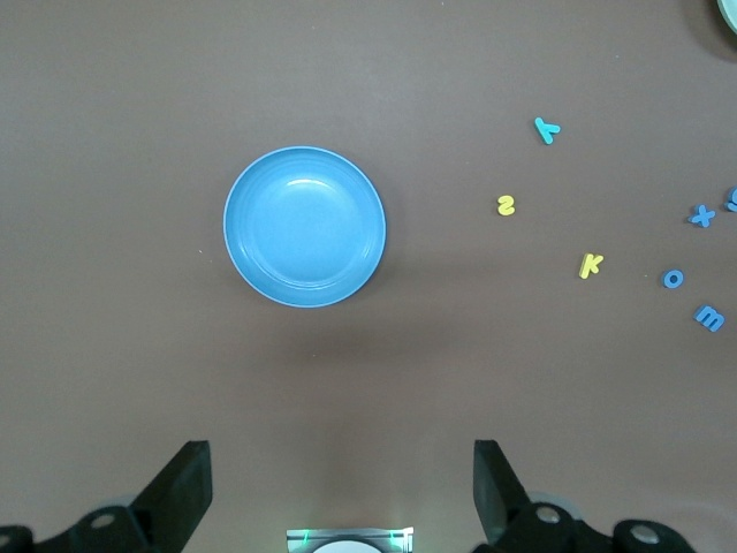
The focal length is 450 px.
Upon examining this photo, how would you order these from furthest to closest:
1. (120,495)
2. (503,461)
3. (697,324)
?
(120,495) > (697,324) > (503,461)

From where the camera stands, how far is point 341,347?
60.7 cm

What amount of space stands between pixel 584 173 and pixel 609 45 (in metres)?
0.15

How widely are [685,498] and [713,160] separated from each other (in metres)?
0.50

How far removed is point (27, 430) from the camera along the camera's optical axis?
2.079 feet

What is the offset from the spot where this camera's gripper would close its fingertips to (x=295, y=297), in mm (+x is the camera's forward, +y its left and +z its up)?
(409, 88, 42)

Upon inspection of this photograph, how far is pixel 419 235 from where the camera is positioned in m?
0.57

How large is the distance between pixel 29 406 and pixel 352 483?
47.3 centimetres

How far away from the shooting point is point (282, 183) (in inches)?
21.54

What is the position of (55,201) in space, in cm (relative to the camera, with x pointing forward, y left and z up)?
(55.7, 39.8, 10.2)

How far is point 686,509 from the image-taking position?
2.226ft

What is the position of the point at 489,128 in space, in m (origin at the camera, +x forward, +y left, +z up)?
(0.542, -0.144, 0.187)

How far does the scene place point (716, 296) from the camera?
0.60 m

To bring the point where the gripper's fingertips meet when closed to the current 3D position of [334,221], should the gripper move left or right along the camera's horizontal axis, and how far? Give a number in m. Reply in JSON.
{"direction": "left", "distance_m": 0.037}

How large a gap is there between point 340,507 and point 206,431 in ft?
0.76

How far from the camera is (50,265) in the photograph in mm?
576

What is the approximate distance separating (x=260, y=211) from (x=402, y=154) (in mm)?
189

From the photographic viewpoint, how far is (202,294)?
23.15 inches

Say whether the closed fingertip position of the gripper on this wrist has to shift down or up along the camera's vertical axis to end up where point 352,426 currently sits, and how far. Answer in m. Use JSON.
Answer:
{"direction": "down", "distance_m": 0.145}

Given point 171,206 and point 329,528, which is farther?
point 329,528

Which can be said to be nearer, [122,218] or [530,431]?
[122,218]

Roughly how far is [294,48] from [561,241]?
40.6cm

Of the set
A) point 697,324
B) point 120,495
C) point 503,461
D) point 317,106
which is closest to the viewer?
point 503,461

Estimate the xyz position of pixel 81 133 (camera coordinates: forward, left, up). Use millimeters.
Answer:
(538, 354, 181)

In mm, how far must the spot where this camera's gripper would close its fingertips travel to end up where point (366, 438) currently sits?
505

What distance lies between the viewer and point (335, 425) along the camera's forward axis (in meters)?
0.64
